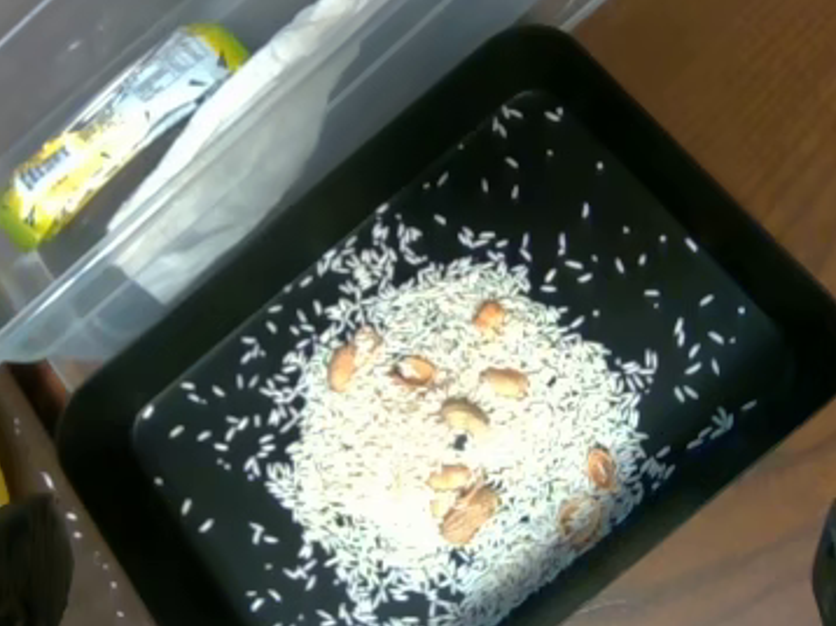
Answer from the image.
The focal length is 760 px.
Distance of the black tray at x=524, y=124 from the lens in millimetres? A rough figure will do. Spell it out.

Three hundred thirty-seven millimetres.

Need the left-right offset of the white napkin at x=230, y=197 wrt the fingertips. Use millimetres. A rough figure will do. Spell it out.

Eighty-three millimetres left.

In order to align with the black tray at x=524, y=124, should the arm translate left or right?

Right.

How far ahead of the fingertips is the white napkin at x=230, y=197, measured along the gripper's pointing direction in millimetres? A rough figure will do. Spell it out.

Two hundred twenty millimetres.

